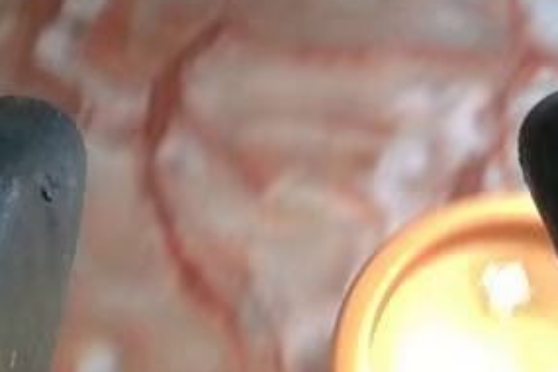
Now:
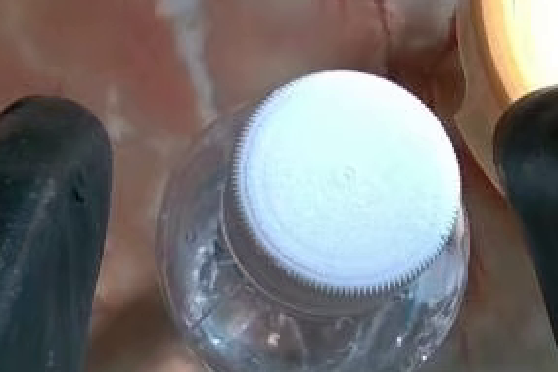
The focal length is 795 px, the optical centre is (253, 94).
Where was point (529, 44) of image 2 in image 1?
out of view
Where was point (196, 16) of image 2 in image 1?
out of view
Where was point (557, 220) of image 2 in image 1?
on the gripper
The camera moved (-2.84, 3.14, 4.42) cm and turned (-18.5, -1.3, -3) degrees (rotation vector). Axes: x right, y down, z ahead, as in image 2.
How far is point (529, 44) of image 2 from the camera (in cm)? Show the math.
Same point in image 1: out of view, so can't triangulate
Depth ≈ 19.3 cm
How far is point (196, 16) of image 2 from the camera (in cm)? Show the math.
Same point in image 1: out of view, so can't triangulate
Depth ≈ 25.7 cm
